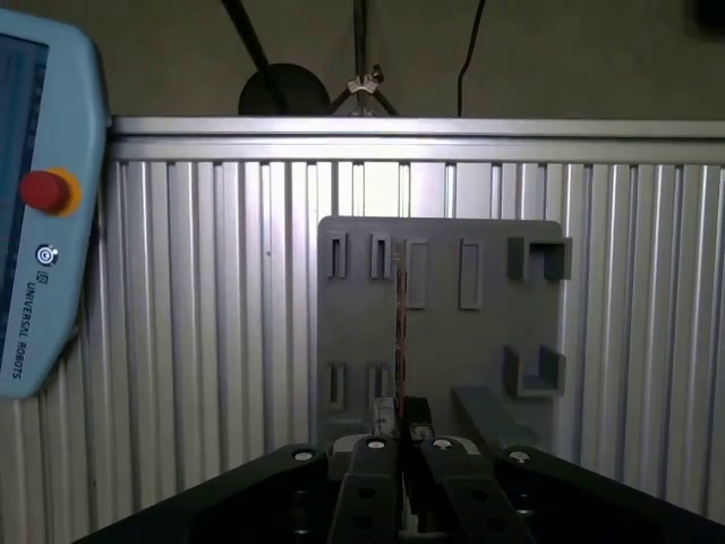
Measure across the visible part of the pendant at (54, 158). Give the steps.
Actual size ≈ 25.7 cm
Opposite edges: (54, 22), (54, 362)
Size in pixels = 362 - 22 = 340 px
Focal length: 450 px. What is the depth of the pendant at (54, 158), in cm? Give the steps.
Distance from the camera = focal length · actual size / size in pixels = 450 · 25.7 / 340 = 34.0 cm
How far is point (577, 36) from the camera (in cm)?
111.9
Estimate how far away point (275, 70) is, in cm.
107.9
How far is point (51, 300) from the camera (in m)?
0.34
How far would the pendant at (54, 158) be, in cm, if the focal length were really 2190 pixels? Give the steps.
Distance from the camera = focal length · actual size / size in pixels = 2190 · 25.7 / 340 = 165.5 cm
